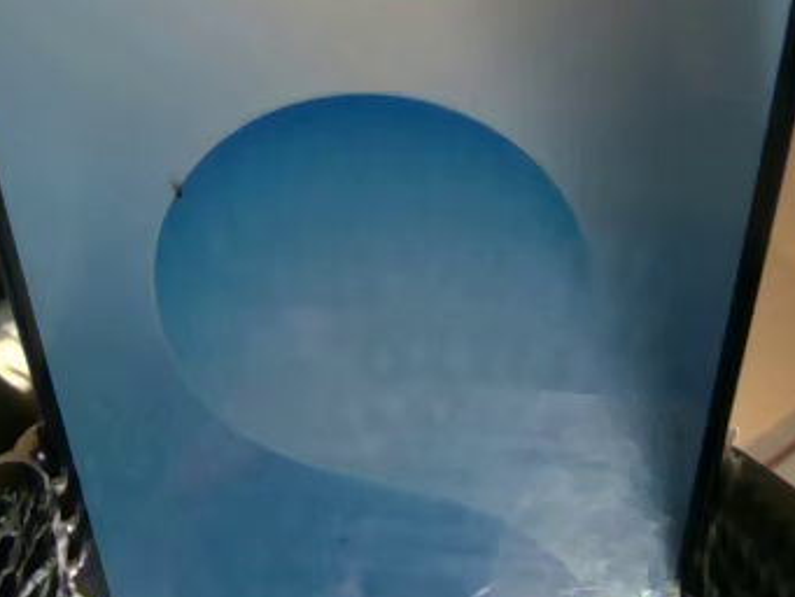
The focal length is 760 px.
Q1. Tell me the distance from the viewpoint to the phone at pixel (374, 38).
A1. 7.1 cm

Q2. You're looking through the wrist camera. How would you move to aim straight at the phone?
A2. 0.1 cm to the left and 5.6 cm up

